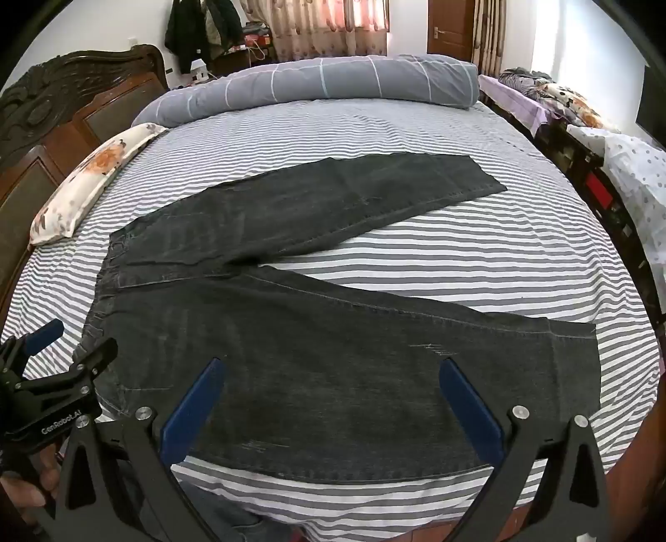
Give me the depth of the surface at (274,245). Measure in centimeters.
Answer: 33.3cm from the camera.
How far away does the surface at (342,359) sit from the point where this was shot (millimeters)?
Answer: It's roughly 252mm from the lens.
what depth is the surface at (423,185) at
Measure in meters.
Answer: It's roughly 0.408m from the lens.
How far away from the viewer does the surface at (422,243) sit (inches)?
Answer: About 13.1in.
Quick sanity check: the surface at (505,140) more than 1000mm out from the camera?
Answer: No
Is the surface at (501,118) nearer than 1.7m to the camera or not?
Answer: Yes
